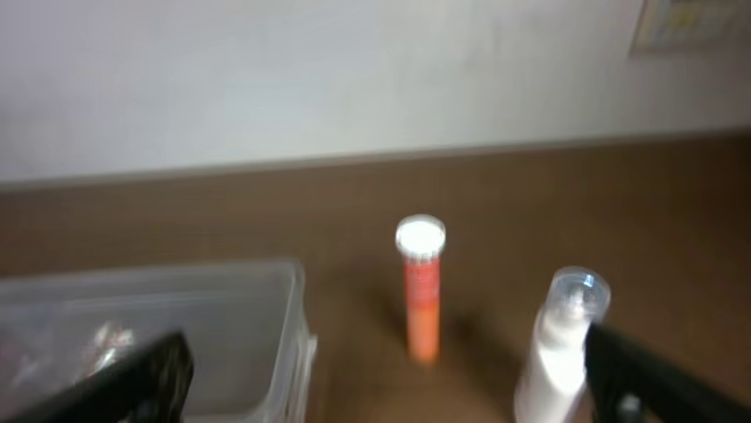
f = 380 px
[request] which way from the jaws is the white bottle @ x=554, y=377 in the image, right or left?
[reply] right
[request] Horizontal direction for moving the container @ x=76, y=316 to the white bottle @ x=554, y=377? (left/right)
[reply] right
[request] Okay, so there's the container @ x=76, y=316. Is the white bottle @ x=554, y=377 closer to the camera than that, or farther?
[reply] closer
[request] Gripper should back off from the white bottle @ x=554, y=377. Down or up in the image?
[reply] up
